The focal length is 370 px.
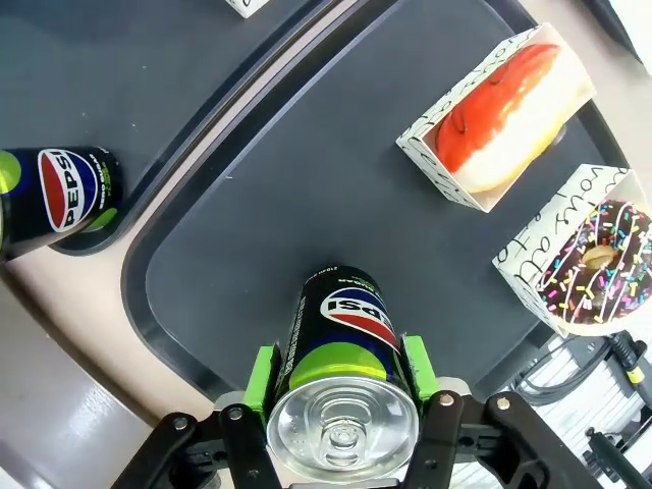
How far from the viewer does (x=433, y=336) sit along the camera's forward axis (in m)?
0.246

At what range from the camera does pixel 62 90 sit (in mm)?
192

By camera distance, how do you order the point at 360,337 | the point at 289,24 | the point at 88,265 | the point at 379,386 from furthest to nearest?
the point at 88,265, the point at 289,24, the point at 360,337, the point at 379,386

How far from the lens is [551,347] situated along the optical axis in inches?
16.12

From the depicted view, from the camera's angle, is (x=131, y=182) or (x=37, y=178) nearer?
(x=37, y=178)

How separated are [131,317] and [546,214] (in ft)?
0.948

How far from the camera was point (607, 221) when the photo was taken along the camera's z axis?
178 mm

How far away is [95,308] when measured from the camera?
0.232 metres

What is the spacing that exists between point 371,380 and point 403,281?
0.458 ft

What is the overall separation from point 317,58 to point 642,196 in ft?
0.728

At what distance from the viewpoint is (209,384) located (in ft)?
0.801

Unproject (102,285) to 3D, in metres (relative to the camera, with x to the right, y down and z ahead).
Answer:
(-0.158, 0.026, 0.228)

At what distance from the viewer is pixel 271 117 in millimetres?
207

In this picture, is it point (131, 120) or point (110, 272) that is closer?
point (131, 120)

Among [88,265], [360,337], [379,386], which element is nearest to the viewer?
[379,386]

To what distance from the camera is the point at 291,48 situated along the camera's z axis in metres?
0.197

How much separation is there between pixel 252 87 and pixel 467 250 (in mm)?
170

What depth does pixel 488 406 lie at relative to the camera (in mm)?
94

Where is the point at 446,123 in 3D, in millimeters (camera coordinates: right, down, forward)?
(55, -57, 155)

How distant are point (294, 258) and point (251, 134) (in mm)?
80

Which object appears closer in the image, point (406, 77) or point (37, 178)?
point (37, 178)

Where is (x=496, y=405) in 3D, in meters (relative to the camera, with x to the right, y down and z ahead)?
(0.050, 0.046, 0.093)

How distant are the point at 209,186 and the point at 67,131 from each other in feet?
0.375
